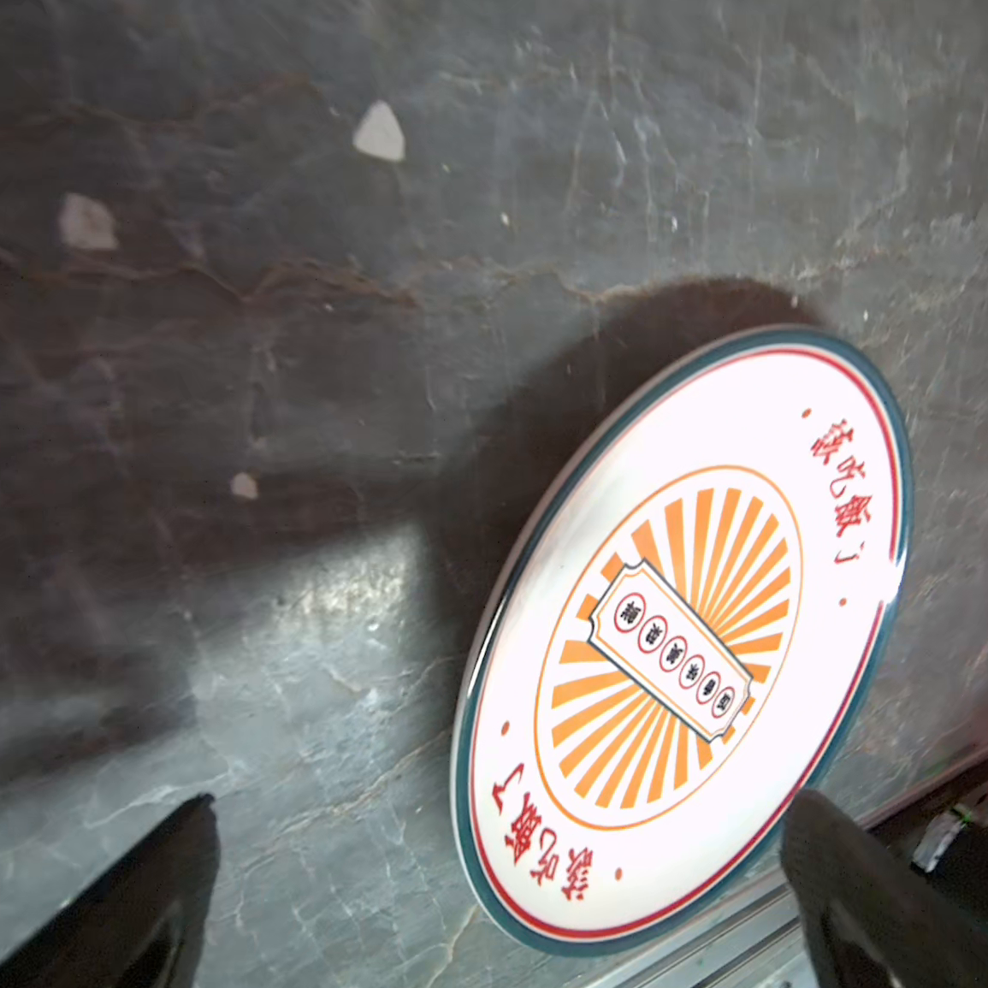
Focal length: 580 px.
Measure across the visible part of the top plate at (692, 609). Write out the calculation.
True size: about 17.3 cm
Opposite edges: (527, 943), (829, 339)
Size in pixels = sqrt((829 - 527)^2 + (943 - 339)^2) = 675 px
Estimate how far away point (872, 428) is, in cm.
18.0
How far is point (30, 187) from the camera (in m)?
0.08
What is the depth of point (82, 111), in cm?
8.1
